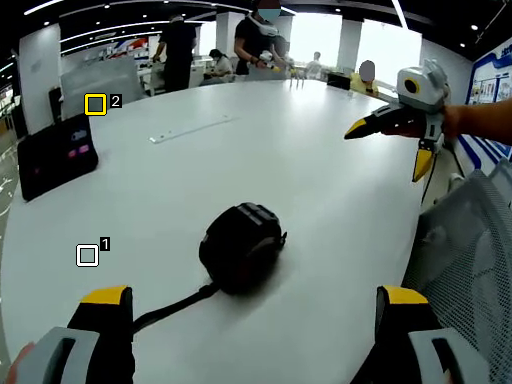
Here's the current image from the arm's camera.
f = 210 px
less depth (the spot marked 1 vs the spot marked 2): the spot marked 1
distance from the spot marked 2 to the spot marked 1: 0.977 m
